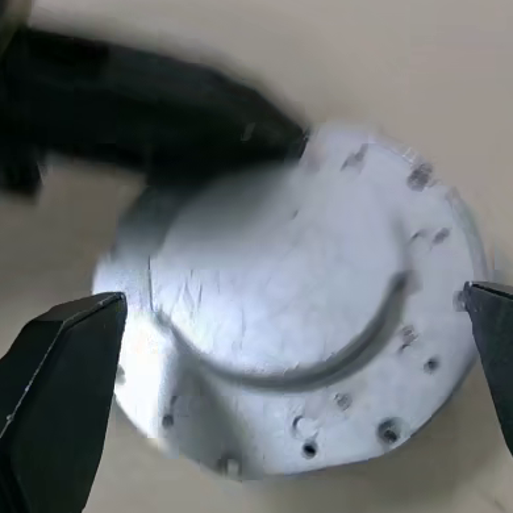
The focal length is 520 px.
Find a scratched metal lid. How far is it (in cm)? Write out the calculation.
Pixel: (299, 337)
Opposite edges: (246, 172), (348, 462)
Span in pixels = √((348 − 246)² + (462 − 172)²) = 307 px
Real span ≈ 7.0 cm
Depth = focal length × real span ÷ span in pixels = 520 × 7.0 ÷ 307 = 11.9 cm
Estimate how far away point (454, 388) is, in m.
0.108
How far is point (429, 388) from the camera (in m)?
0.109
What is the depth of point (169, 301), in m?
0.124
